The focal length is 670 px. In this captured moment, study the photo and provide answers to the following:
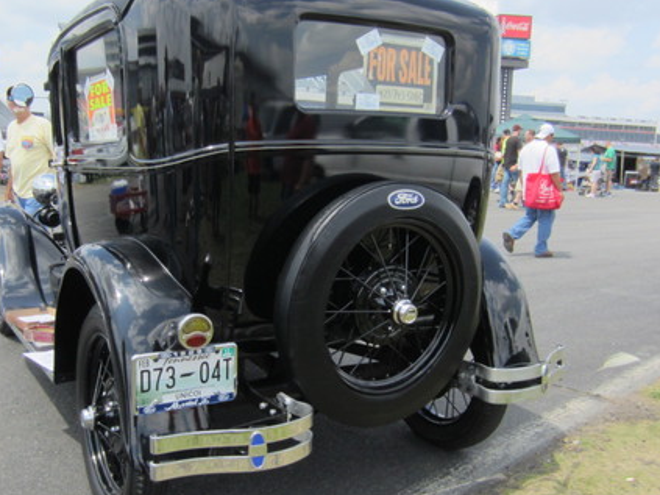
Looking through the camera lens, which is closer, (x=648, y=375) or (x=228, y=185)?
(x=228, y=185)

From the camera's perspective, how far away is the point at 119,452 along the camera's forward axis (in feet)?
7.88

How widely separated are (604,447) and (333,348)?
1.47 meters

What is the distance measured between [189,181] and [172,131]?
199mm

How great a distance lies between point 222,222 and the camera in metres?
2.34

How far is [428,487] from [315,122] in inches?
61.8

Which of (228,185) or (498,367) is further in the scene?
(498,367)

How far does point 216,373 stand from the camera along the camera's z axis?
7.36ft

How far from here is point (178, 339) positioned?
219cm

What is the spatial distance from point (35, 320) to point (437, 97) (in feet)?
8.14

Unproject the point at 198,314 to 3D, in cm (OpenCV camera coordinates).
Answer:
(-45, 23, 225)

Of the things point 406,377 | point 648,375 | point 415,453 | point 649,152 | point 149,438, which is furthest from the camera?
point 649,152

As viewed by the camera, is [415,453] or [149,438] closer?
[149,438]

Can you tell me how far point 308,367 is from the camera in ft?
7.40

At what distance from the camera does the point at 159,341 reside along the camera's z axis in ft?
7.34

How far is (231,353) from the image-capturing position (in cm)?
227

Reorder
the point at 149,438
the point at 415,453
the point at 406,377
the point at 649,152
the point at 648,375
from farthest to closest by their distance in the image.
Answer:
the point at 649,152, the point at 648,375, the point at 415,453, the point at 406,377, the point at 149,438

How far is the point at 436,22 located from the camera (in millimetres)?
2760

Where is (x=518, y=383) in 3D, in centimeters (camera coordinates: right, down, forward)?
(77, 55, 279)

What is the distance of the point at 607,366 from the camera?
446 centimetres

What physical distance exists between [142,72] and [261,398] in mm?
1333

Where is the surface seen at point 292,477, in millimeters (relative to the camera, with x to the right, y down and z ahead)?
(-162, 977, 2856)

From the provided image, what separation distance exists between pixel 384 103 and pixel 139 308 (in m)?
1.25
